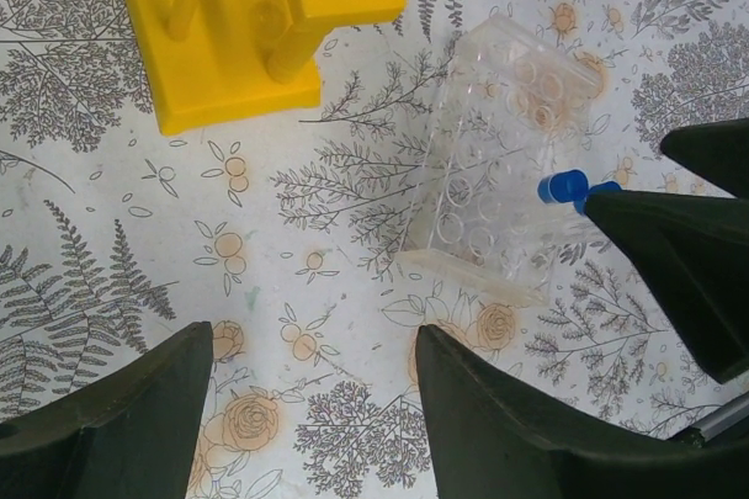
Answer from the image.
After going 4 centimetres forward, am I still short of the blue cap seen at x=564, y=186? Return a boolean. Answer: true
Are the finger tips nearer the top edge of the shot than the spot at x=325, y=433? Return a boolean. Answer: true
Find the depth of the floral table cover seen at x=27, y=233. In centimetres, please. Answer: 21
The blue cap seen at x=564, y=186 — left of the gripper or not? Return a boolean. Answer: false
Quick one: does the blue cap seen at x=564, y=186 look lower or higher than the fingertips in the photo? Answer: higher
